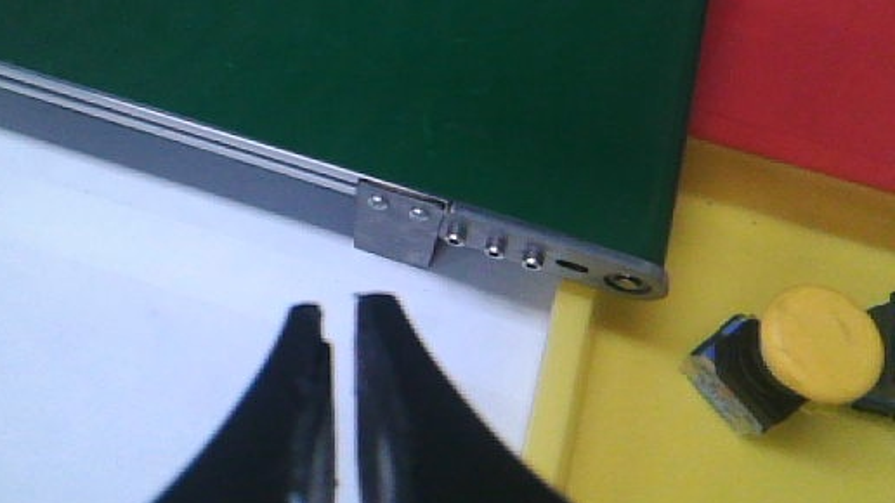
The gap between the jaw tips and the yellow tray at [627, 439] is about 26.1 centimeters.
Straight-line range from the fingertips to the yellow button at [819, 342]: 22.6 centimeters.
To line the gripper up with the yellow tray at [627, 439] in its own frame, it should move 11.0 centimeters to the right and 15.9 centimeters down.
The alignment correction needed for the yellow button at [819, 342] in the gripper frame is 15.3 centimeters to the right and 9.0 centimeters down.
